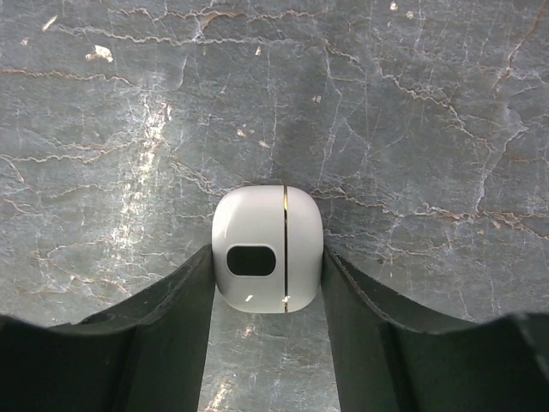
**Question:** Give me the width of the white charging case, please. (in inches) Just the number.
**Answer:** 1.7

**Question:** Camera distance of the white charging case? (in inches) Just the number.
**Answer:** 5.1

